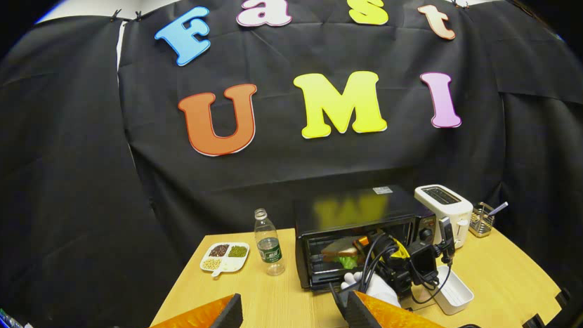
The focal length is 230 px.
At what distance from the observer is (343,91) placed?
811 mm

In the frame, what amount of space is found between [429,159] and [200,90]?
0.971 meters

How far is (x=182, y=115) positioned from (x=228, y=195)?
0.406 meters

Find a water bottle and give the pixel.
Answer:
[269, 242]

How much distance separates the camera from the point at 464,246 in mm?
486

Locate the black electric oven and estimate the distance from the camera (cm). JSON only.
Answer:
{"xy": [343, 210], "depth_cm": 50.4}

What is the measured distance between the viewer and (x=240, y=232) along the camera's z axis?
0.866m

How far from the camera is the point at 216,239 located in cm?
76.7

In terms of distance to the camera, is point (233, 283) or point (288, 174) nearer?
point (233, 283)

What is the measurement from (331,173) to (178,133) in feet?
2.025

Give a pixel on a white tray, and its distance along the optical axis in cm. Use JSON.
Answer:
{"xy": [454, 293], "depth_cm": 31.9}

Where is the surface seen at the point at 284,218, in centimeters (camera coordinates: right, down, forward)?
(-2.7, 24.3, 85.5)

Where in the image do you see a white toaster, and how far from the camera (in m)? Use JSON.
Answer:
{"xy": [444, 207], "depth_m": 0.485}

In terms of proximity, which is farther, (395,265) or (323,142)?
(323,142)

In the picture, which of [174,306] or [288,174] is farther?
[288,174]

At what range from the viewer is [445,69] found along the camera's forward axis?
0.730m

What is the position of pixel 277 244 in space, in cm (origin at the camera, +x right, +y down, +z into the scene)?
(-3.8, 22.9, 53.3)

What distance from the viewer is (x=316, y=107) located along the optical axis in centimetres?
81.9

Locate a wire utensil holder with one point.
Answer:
[482, 219]

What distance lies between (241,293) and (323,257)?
24.0cm

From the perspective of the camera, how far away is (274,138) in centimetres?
82.7

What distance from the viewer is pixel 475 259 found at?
16.44 inches
